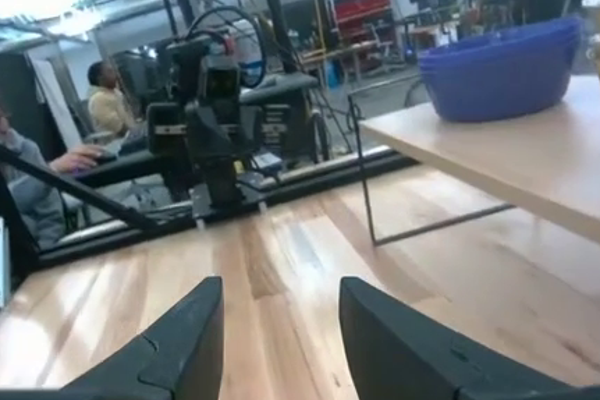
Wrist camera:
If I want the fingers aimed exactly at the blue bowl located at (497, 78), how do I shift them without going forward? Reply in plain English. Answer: Needs 18.2 centimetres right and 3.2 centimetres up to point at the blue bowl located at (497, 78).
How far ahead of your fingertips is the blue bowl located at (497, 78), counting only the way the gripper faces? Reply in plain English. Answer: The blue bowl located at (497, 78): 25.4 centimetres.
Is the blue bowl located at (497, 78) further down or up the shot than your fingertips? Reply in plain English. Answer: The blue bowl located at (497, 78) is further up in the shot.
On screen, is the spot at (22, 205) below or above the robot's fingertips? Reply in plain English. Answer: In the 2D image, the spot at (22, 205) is above the robot's fingertips.
